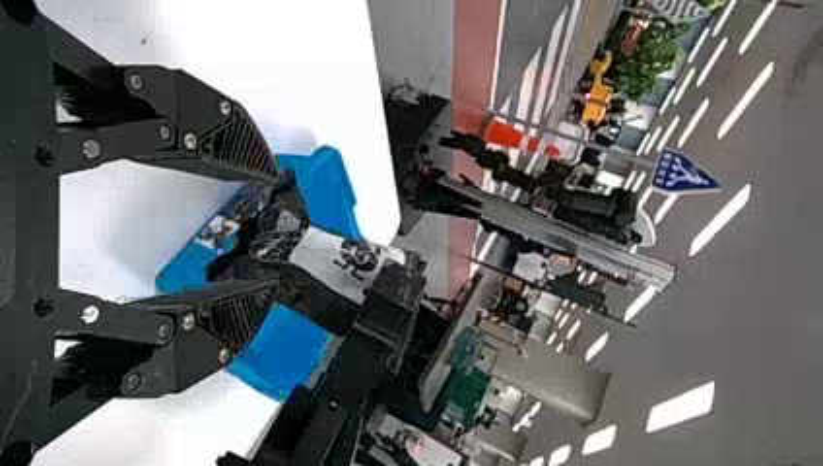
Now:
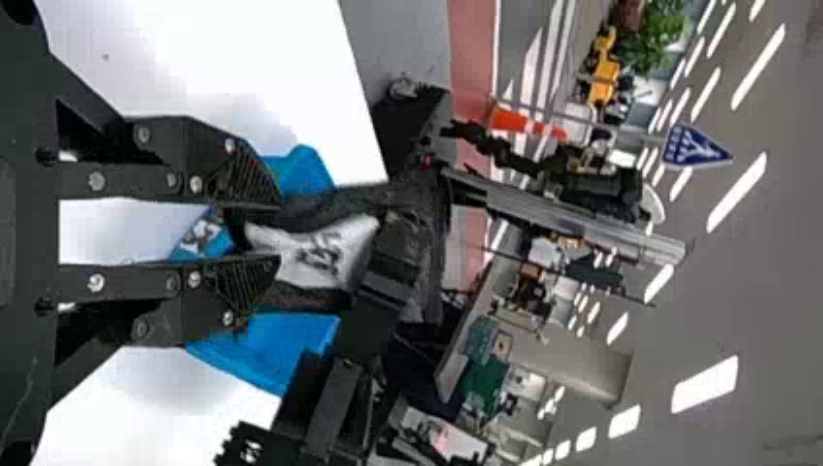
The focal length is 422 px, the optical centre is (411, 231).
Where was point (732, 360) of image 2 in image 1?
[710, 385]
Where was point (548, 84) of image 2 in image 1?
[543, 101]
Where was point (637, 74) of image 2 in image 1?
[629, 99]
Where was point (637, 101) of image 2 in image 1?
[627, 125]
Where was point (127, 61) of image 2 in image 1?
[163, 46]
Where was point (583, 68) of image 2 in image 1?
[577, 89]
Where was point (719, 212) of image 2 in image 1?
[702, 238]
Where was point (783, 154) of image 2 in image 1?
[768, 187]
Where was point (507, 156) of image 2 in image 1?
[505, 170]
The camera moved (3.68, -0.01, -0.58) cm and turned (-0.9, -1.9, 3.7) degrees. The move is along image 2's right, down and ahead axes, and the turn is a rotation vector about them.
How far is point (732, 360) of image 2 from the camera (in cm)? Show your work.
In image 1: (710, 385)
Lens distortion: small
Without the rotation = (710, 385) rotated by (0.9, 1.9, -3.7) degrees = (739, 361)
Disparity in x = 739 − 732 = 7 px, too small to triangulate
Depth ≈ 360.5 cm
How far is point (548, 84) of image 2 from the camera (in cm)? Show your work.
In image 1: (543, 101)
Lens distortion: small
Without the rotation = (543, 101) rotated by (0.9, 1.9, -3.7) degrees = (550, 83)
Disparity in x = 550 − 548 = 2 px, too small to triangulate
Depth ≈ 611.7 cm
